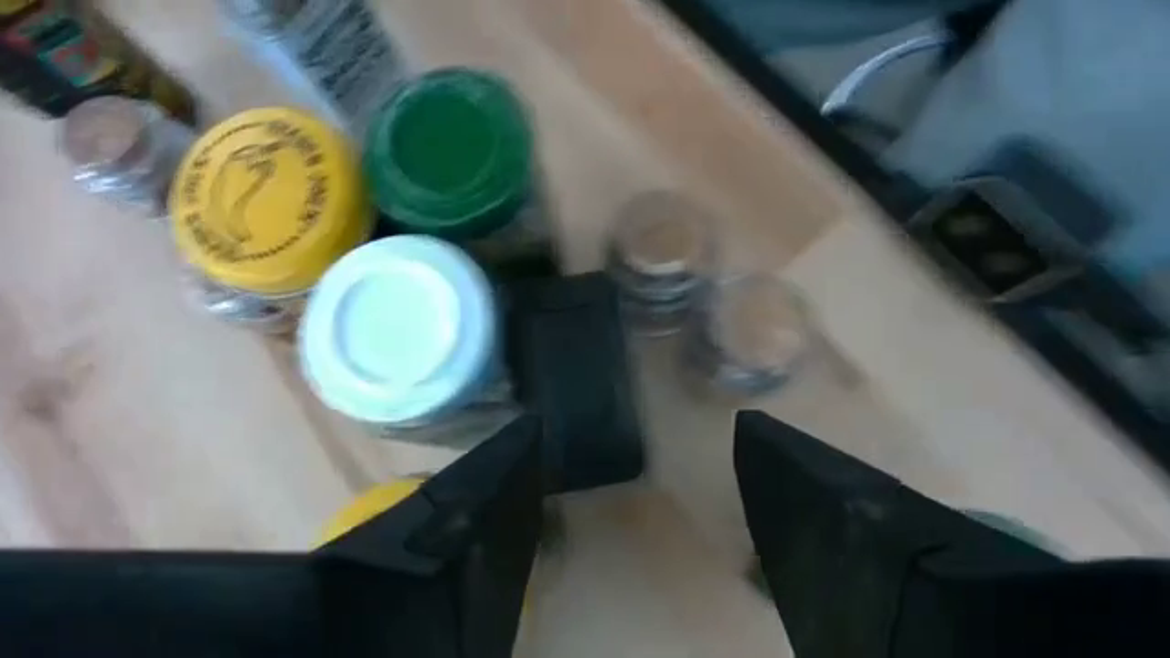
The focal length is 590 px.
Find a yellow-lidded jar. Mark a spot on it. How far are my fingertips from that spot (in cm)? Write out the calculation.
Where the fingertips would meet: at (644, 437), depth ≈ 11.0 cm
Yellow-lidded jar: at (269, 201), depth ≈ 14.4 cm
Ahead = object depth − fingertip depth = 14.4 − 11.0 = 3.4 cm
Right of the fingertips ≈ -8.8 cm
Down from the fingertips ≈ -5.1 cm
Distance = √(ahead² + right² + down²) = √(3.4² + (-8.8)² + (-5.1)²) = 10.7 cm
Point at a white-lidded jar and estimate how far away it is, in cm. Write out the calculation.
Pixel: (399, 340)
Edge pixels: (301, 368), (500, 329)
Size in the image = √((500 − 301)² + (368 − 329)²) = 203 px
True size ≈ 4.7 cm
Depth = focal length × true size / size in the image = 590 × 4.7 / 203 = 13.7 cm
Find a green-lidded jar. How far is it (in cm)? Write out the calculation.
Pixel: (452, 167)
Edge pixels: (373, 193), (538, 164)
Size in the image = √((538 − 373)² + (193 − 164)²) = 168 px
True size ≈ 4.2 cm
Depth = focal length × true size / size in the image = 590 × 4.2 / 168 = 14.8 cm
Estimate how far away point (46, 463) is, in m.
0.248
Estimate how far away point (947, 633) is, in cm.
5.2
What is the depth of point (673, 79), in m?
0.270
